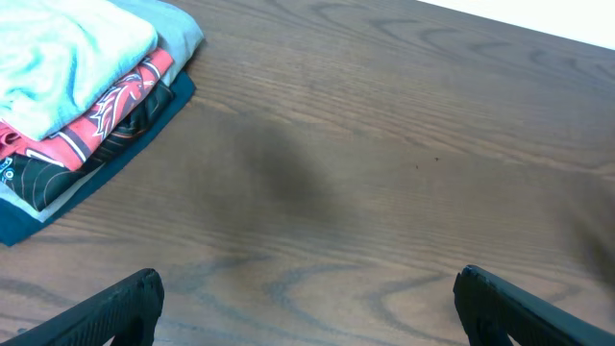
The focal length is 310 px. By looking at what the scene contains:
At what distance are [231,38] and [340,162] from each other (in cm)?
25.5

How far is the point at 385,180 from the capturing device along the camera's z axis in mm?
422

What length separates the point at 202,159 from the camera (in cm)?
38.0

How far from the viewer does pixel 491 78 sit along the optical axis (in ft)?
1.824

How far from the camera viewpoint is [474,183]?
1.474 feet

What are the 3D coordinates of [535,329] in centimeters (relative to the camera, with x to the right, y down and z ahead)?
(4.7, 3.2, 6.4)

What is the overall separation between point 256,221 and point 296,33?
320 millimetres

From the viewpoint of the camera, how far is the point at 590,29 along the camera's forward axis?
2.111ft

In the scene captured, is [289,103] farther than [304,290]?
Yes

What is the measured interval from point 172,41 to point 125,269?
267mm

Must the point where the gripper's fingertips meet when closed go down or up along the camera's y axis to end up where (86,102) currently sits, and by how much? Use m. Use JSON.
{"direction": "up", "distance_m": 0.097}

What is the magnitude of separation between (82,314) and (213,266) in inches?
11.08

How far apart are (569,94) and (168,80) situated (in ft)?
2.273

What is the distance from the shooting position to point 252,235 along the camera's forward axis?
35.3cm

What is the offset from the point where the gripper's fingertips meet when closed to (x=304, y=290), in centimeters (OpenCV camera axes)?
(-0.5, 9.4, 24.4)

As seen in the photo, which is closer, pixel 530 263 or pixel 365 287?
pixel 365 287

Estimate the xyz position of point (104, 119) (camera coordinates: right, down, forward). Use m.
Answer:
(-0.194, -0.051, 0.292)

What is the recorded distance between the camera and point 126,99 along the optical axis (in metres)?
0.310

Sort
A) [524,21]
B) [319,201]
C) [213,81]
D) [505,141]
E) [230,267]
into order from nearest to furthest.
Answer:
[230,267]
[319,201]
[213,81]
[505,141]
[524,21]

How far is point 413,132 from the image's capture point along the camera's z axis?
0.466 metres

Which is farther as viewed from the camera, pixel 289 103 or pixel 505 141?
pixel 505 141

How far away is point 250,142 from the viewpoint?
40.3 centimetres

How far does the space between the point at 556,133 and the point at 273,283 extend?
1.761ft

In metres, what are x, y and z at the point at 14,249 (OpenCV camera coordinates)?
(-0.286, 0.074, 0.300)

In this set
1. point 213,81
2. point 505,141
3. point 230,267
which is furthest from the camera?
point 505,141

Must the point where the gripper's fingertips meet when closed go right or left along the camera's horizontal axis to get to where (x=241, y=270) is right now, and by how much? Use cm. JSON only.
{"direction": "left", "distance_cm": 7.2}

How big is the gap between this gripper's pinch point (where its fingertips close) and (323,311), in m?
0.266
